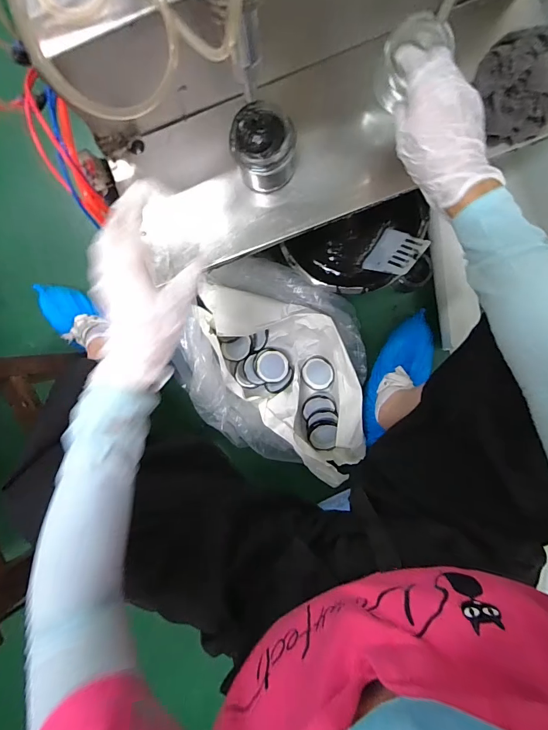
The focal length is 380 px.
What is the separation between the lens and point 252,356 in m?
0.730

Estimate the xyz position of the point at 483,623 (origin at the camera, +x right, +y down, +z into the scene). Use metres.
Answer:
(0.123, 0.152, 0.221)

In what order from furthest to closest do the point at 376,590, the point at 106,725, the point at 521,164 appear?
the point at 521,164 > the point at 376,590 > the point at 106,725

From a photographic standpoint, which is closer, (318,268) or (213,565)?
(213,565)

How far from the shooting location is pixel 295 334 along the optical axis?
742mm

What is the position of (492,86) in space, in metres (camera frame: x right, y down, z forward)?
(0.228, -0.290, 0.391)

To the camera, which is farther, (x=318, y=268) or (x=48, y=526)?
(x=318, y=268)

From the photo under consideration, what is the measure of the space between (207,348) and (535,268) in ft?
1.579

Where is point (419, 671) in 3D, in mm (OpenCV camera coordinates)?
(80, 169, 207)

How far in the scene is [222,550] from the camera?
451 millimetres

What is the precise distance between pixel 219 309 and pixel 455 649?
1.746 feet

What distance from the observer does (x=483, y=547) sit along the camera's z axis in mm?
400

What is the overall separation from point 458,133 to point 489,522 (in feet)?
1.256

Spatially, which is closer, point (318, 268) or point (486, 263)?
point (486, 263)

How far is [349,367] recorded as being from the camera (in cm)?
65.3

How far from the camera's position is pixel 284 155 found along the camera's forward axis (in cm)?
38.4

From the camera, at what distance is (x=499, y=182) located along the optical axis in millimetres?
316

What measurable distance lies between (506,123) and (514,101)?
0.019 metres

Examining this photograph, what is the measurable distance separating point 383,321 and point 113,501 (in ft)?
1.998

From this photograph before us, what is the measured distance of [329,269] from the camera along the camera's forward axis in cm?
73.8

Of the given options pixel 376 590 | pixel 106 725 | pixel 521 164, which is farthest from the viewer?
pixel 521 164

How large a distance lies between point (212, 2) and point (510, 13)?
17.19 inches

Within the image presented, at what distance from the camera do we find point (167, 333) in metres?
0.299
